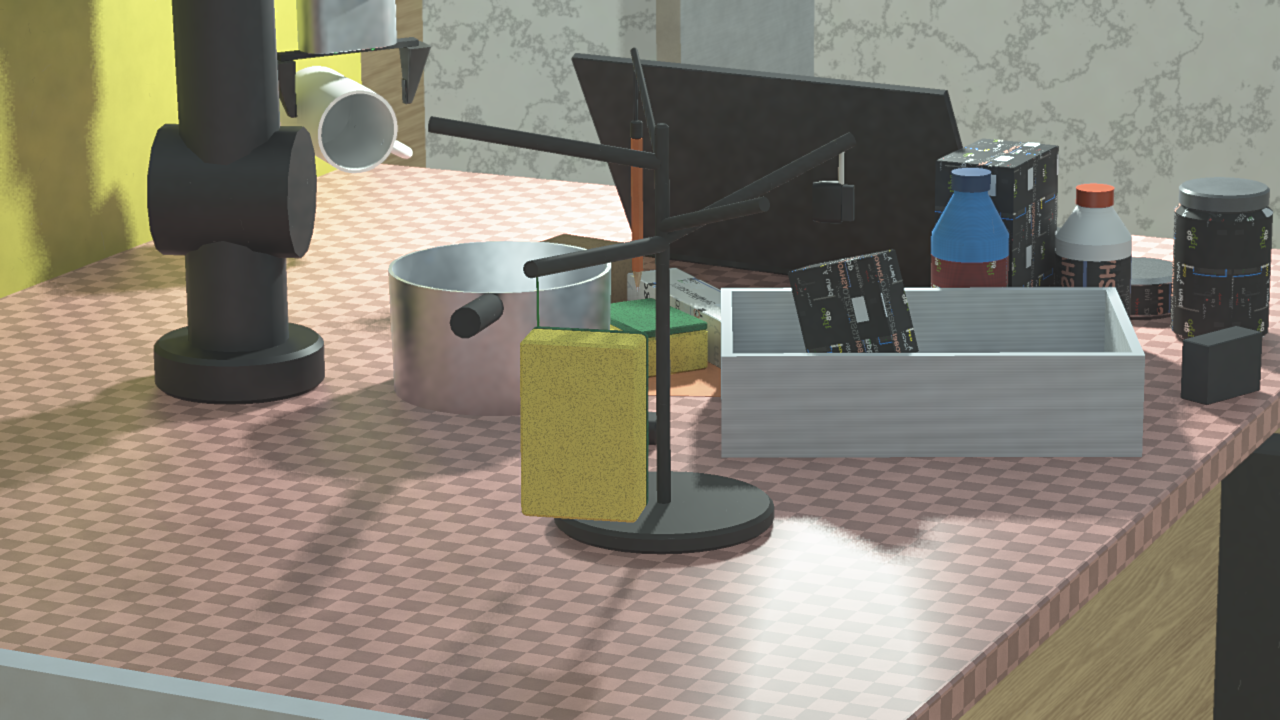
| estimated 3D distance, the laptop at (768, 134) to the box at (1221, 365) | 48 centimeters |
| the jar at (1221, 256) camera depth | 288 centimeters |
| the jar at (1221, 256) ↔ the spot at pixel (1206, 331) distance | 6 centimeters |
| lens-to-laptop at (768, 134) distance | 304 centimeters |
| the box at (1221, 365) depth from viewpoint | 274 centimeters |
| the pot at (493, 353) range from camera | 272 centimeters |
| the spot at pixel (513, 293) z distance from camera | 270 centimeters |
